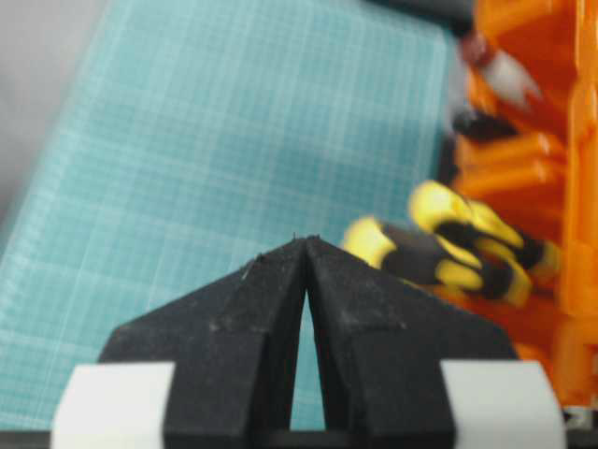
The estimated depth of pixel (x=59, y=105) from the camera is 45.6 cm.
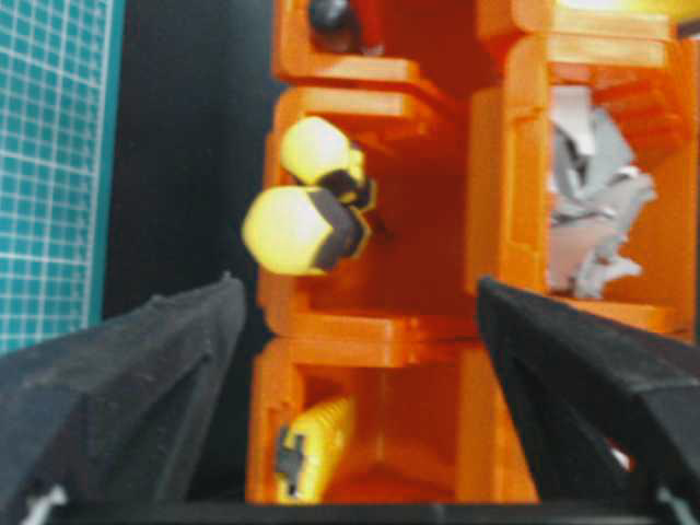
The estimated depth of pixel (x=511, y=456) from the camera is 24.6 cm.
